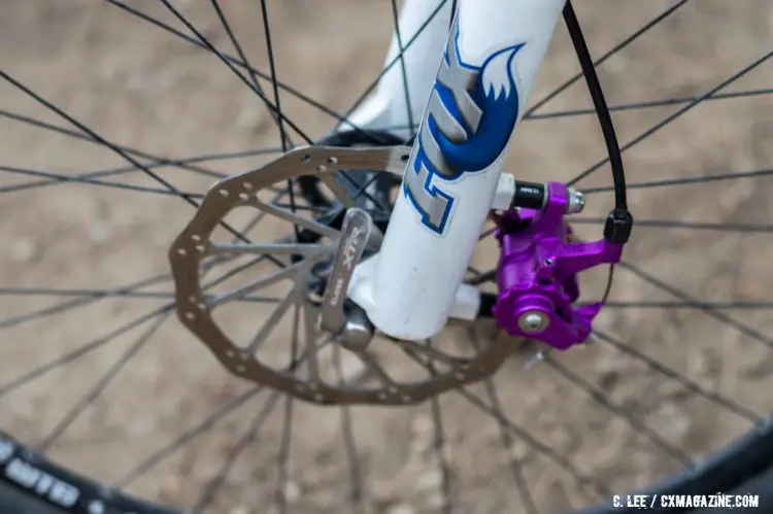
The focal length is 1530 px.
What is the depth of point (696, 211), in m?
0.981
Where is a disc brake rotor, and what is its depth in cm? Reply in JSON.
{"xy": [302, 295], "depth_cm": 69.6}
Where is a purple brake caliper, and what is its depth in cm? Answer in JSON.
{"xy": [548, 271], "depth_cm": 65.4}
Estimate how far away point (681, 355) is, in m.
0.930
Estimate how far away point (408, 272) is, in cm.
63.2
